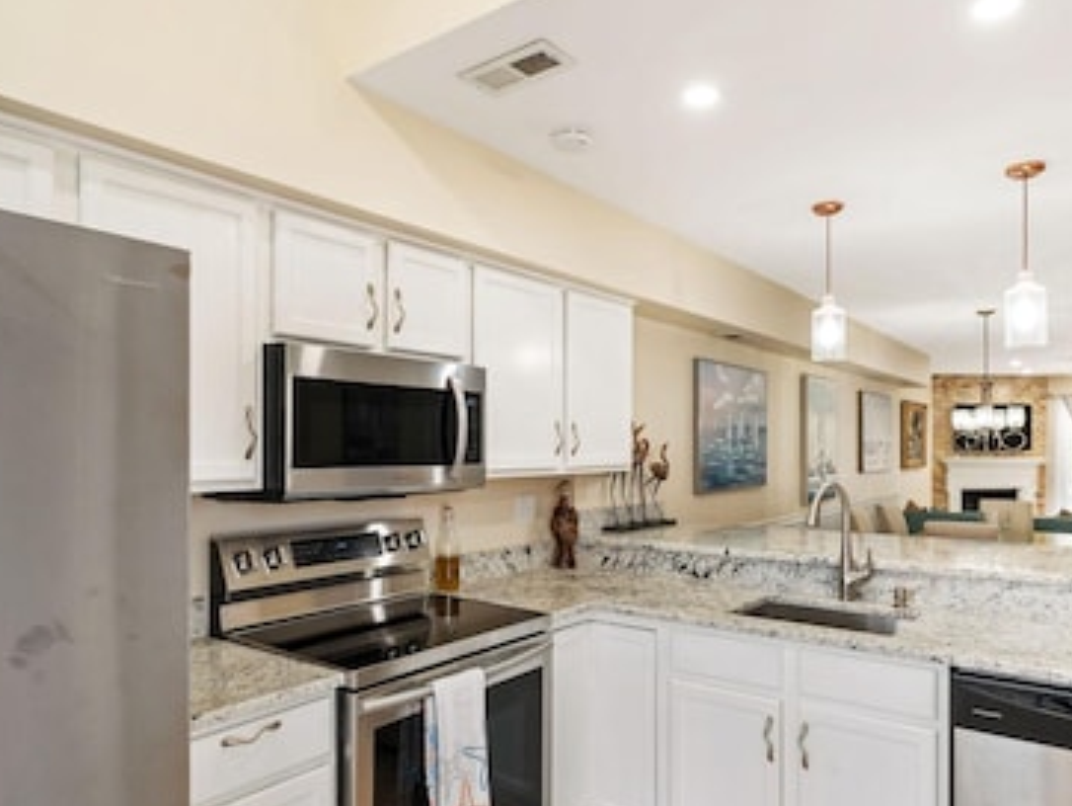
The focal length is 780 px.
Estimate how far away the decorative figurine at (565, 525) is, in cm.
342.8
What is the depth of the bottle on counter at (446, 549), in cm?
282.8
